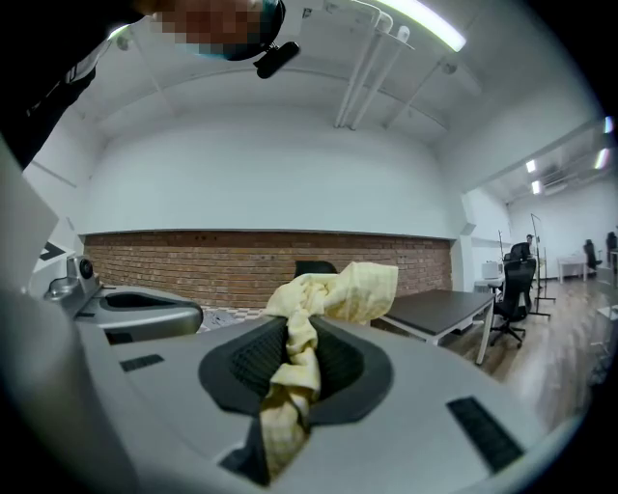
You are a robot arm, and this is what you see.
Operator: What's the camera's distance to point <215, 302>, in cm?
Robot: Close to 109.3 cm.
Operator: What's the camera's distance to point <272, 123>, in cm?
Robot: Close to 126.4 cm.
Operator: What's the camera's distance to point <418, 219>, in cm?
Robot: Close to 138.4 cm.
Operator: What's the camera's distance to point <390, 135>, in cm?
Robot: Close to 153.0 cm.
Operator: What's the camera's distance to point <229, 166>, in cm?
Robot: Close to 113.3 cm.
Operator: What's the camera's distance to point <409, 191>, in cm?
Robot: Close to 142.0 cm.
